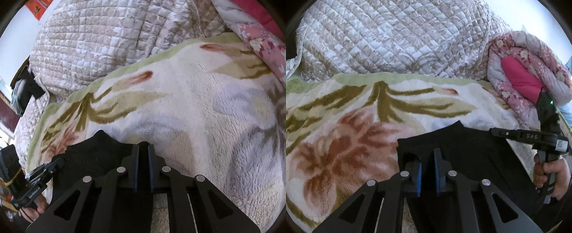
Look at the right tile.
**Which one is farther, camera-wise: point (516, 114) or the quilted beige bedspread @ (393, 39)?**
Point (516, 114).

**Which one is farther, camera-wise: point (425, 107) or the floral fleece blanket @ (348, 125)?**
Point (425, 107).

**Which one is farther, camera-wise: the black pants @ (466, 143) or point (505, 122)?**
Point (505, 122).

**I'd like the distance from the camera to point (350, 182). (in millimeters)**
Approx. 94 mm.

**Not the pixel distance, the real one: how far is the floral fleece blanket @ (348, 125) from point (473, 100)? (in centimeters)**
Approx. 32.7 cm.

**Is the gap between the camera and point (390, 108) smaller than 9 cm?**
No.

